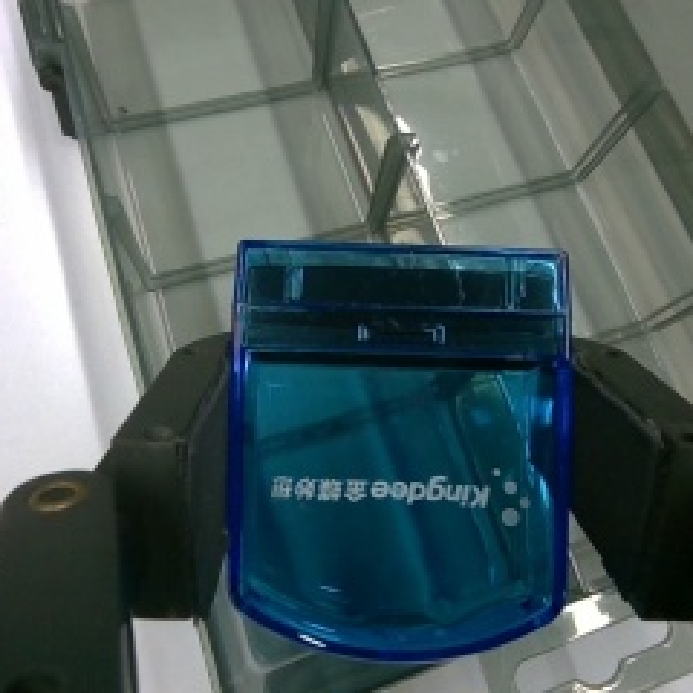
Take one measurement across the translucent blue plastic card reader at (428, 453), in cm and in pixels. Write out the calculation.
Actual size: about 4.4 cm
Endpoints: (233, 449), (568, 456)
Size in pixels = sqrt((568 - 233)^2 + (456 - 449)^2) = 335 px
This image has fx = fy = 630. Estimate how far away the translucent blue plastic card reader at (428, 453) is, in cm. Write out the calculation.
Depth = focal length * actual size / size in pixels = 630 * 4.4 / 335 = 8.3 cm
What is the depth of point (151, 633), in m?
0.135
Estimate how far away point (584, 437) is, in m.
0.086
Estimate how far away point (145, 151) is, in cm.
17.3
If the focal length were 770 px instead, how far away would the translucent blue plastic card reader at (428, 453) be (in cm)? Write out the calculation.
Depth = focal length * actual size / size in pixels = 770 * 4.4 / 335 = 10.1 cm
